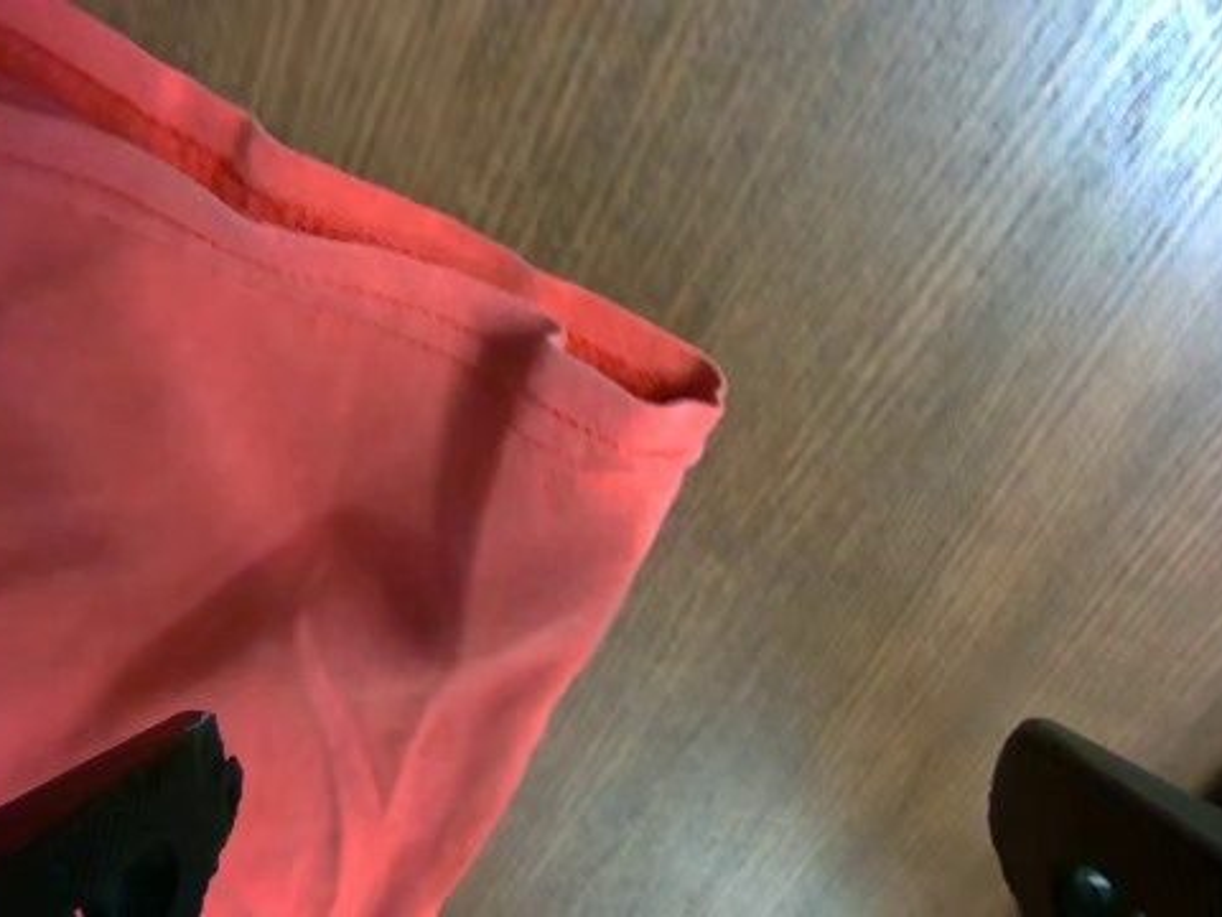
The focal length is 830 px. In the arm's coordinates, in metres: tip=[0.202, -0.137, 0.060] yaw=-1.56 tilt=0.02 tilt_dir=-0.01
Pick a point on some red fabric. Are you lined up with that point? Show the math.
Red fabric: pixel (248, 457)
Spot straight below the gripper: (612, 505)
Error right in the picture ≈ -0.068 m
Error up in the picture ≈ 0.008 m
Picture right, in the arm's axes = (cos(yaw), sin(yaw)) = (cos(-1.56), sin(-1.56)) = (0.011, -1.000)
Picture up, in the arm's axes = (-sin(yaw), cos(yaw)) = (1.000, 0.011)
Move = error right × picture right + error up × picture up = -0.068 × (0.011, -1.000) + 0.008 × (1.000, 0.011) = (0.007, 0.068) m
Goal = tip + move = (0.202, -0.137) + (0.007, 0.068) = (0.209, -0.069) m
Distance to move = √(0.007² + 0.068²) = 0.068 m
Lined up (within 0.02 m)? 0.068 ≥ 0.02, so no
